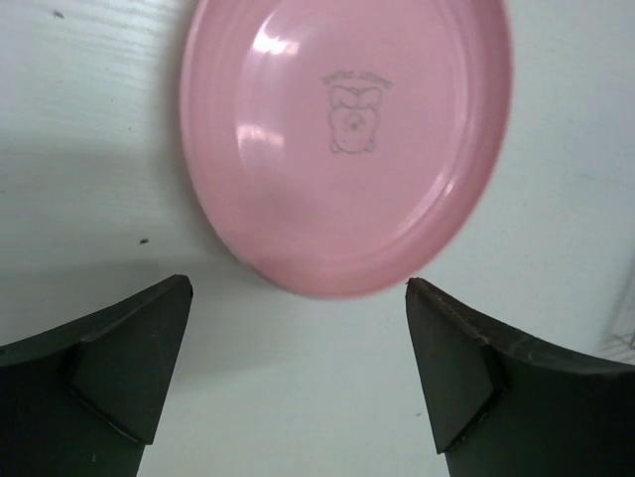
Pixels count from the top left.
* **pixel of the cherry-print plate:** no cherry-print plate visible
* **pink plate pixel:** (x=347, y=139)
